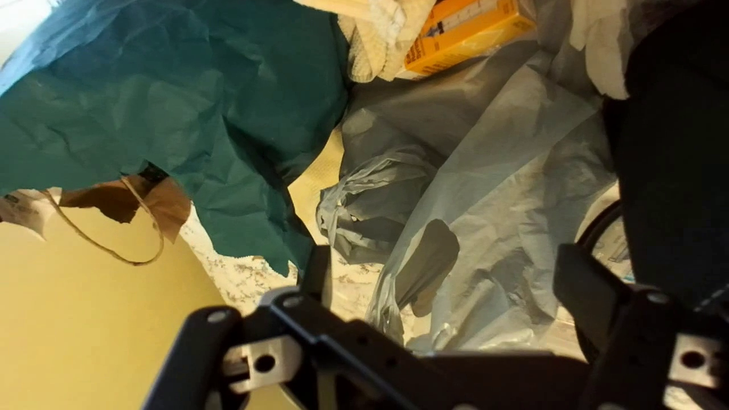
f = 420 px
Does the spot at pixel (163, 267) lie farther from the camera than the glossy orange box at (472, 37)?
Yes.
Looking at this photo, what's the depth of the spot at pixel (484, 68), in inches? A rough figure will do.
Roughly 16 in from the viewpoint.
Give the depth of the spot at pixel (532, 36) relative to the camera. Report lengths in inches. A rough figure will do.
The depth is 15 in.
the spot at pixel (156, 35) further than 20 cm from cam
Yes.
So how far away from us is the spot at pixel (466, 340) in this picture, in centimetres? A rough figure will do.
It's roughly 31 cm from the lens.
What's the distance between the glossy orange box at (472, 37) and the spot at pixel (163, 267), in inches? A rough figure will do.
~38 in
